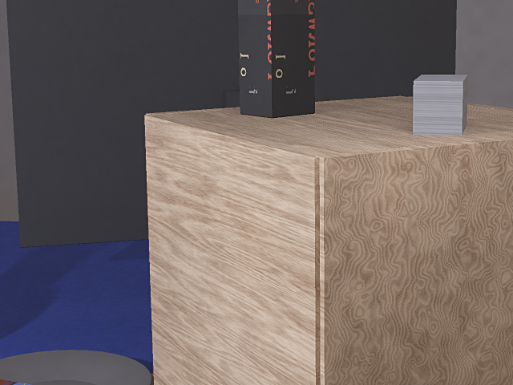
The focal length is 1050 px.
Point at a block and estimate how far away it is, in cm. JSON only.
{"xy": [440, 104], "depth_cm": 73.0}
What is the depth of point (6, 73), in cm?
467.8
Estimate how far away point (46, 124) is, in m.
1.307
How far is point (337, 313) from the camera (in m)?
0.659
